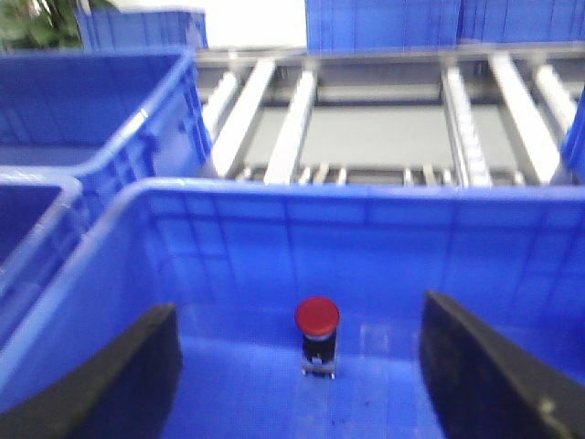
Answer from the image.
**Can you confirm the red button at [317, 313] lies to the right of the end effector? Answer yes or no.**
Yes

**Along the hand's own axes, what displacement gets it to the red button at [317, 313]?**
2.0 cm to the right; 14.0 cm down; 21.9 cm forward

